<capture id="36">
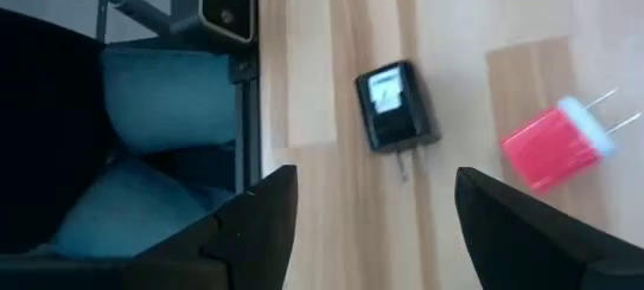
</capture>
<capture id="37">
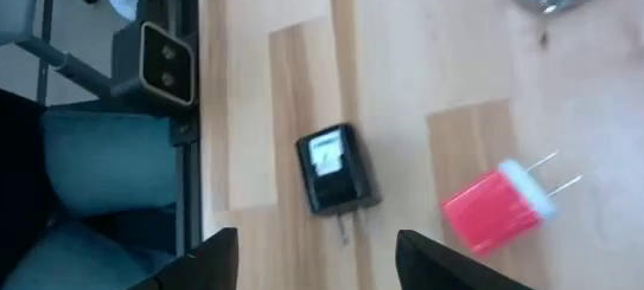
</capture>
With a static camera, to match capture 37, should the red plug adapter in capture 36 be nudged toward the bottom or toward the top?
toward the bottom

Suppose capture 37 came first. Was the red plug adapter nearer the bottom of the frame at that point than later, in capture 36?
yes

